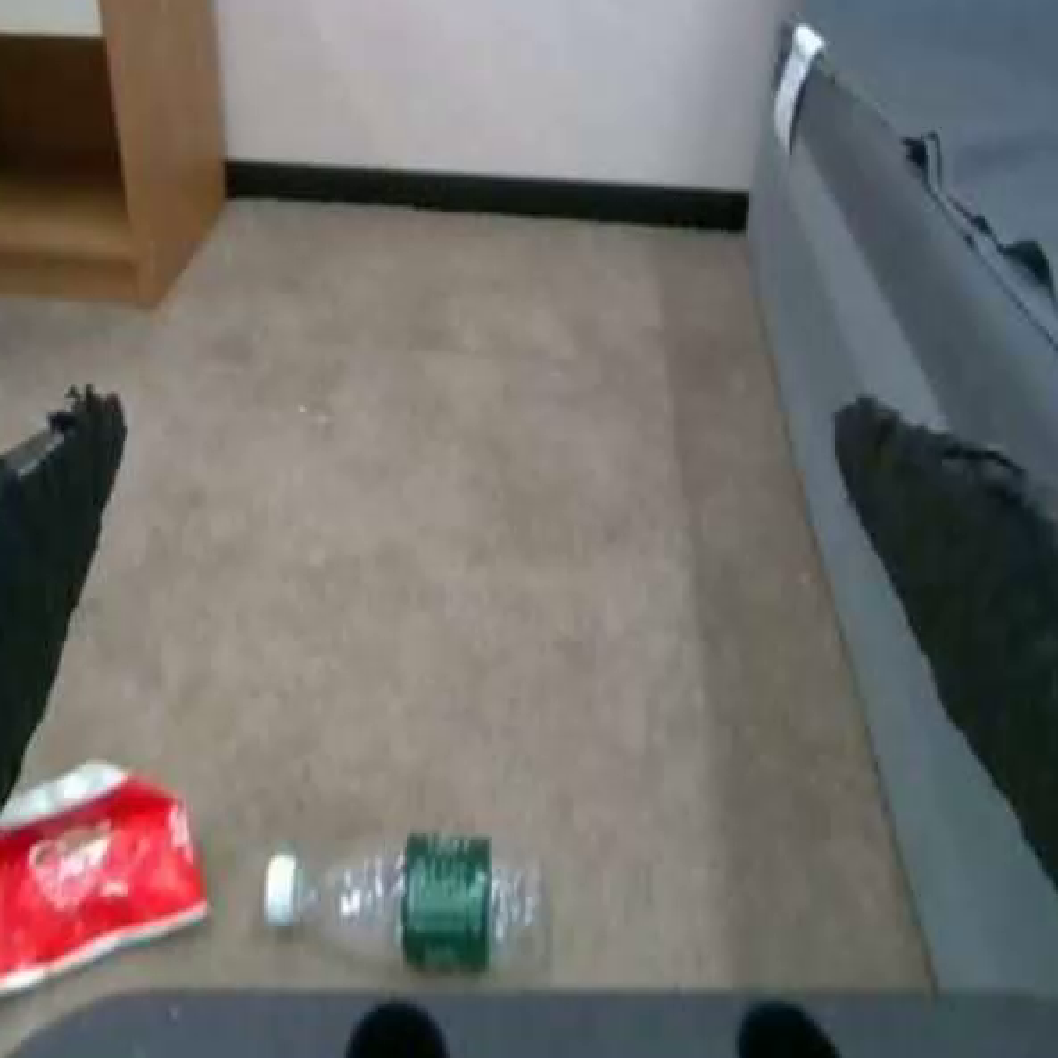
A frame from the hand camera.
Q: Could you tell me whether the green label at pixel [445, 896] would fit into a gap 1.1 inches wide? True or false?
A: false
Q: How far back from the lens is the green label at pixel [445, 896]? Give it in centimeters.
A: It's 53 centimeters away.
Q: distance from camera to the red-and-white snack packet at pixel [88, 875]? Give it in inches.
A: Estimated at 22 inches.
